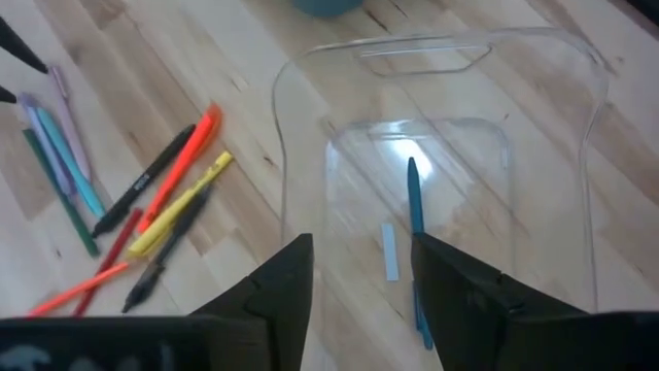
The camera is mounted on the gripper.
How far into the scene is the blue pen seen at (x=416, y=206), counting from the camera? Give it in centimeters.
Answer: I'd estimate 26.8 cm.
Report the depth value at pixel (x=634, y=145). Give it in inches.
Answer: Around 9.7 in.
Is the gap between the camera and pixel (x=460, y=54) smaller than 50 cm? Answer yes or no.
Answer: yes
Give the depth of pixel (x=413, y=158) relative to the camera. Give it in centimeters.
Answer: 27.5 cm.
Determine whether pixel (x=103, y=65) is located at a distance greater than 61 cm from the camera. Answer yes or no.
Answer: no
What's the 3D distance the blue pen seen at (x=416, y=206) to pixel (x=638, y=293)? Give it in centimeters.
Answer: About 16.4 cm, straight-line.
